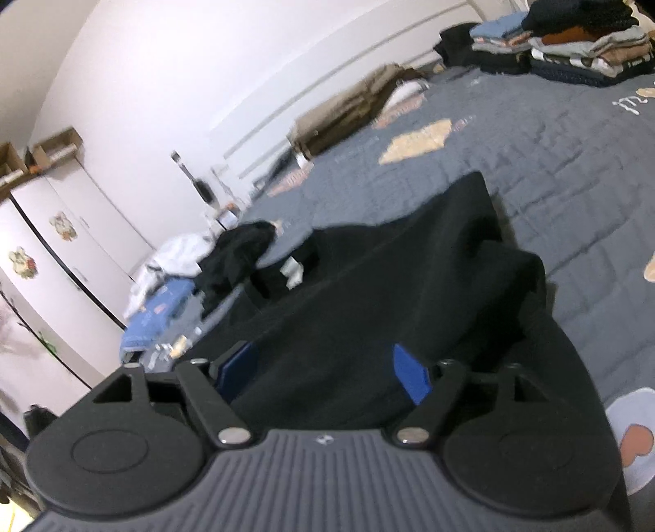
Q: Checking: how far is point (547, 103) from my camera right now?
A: The depth is 393 millimeters.
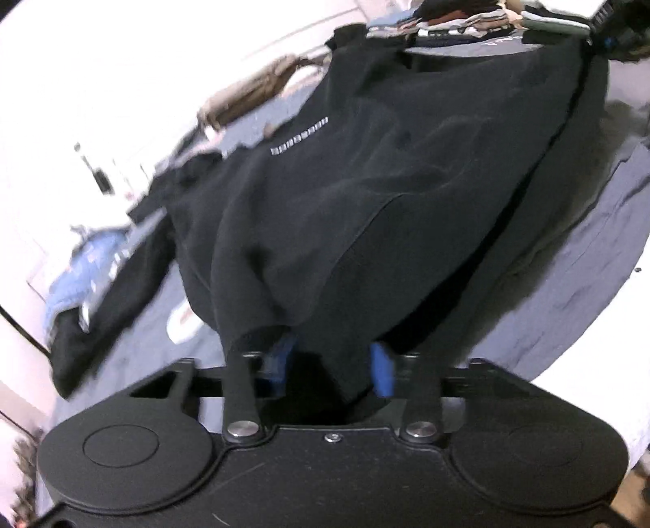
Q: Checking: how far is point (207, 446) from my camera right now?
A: The depth is 53 millimeters.
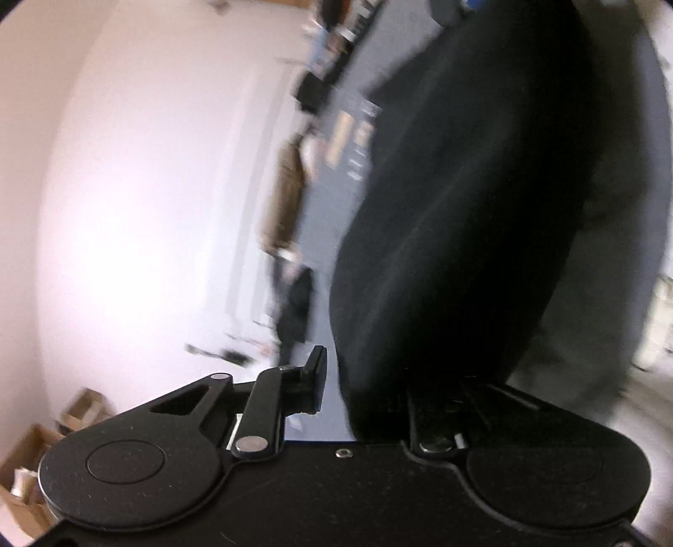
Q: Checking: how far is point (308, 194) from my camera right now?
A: The depth is 1521 millimeters.
